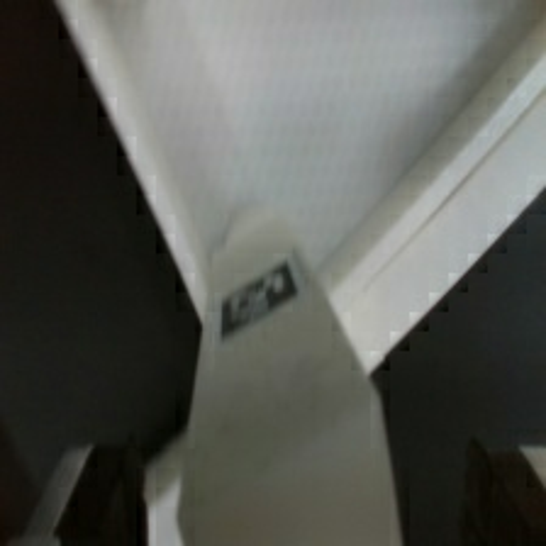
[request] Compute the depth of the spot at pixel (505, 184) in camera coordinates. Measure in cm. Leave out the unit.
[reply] 16.8
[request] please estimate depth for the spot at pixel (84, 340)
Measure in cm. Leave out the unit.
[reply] 18.6
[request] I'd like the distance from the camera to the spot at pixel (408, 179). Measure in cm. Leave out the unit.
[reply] 18.4
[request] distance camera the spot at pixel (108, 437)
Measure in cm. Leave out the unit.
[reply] 19.5
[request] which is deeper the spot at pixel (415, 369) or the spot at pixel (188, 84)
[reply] spot at pixel (415, 369)
